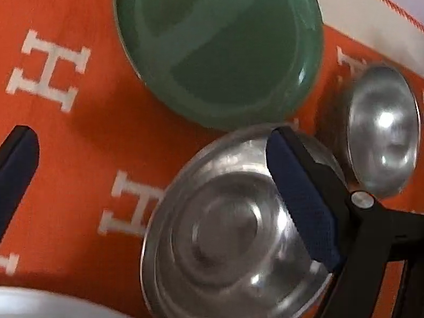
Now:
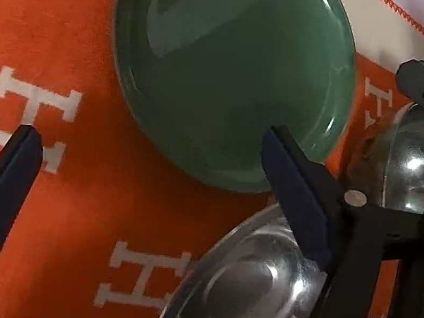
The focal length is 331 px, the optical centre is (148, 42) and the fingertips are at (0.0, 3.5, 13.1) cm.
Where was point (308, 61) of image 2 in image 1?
[278, 29]
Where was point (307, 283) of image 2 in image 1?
[290, 226]
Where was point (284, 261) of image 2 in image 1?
[267, 202]
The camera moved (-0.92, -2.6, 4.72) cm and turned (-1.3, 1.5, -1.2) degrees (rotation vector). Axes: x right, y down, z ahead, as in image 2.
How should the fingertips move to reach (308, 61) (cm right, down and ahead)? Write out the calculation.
Match in image 1: (278, 29)
Lens distortion: too large to triangulate
Depth by eye ≈ 20.0 cm
Right of the camera ≈ 10.5 cm
Down from the camera ≈ 1.3 cm
Offset = (right, down, depth) - fingertips = (10.5, 1.3, 20.0) - (0.0, 3.5, 13.1) = (10.5, -2.2, 6.9) cm
Would closing now pinch that exact spot? no
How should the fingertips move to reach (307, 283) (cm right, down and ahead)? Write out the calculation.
Match in image 1: (290, 226)
Lens distortion: too large to triangulate
Depth by eye ≈ 15.2 cm
Right of the camera ≈ 10.2 cm
Down from the camera ≈ 15.5 cm
Offset = (right, down, depth) - fingertips = (10.2, 15.5, 15.2) - (0.0, 3.5, 13.1) = (10.2, 12.0, 2.1) cm
Would closing now pinch that exact spot? no
